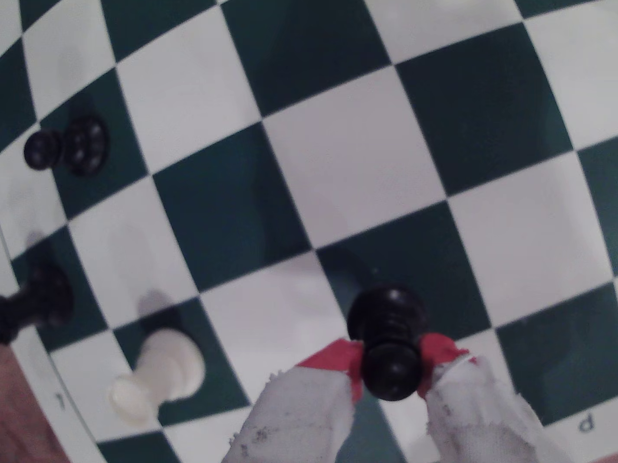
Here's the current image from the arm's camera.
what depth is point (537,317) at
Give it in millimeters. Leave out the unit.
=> 128
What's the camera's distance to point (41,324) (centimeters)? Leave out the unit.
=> 14.8
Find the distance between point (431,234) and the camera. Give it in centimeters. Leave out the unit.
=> 13.1
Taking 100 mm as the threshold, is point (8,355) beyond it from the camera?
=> Yes
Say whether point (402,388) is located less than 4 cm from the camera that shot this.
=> No
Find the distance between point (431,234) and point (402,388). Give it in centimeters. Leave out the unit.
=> 4.9
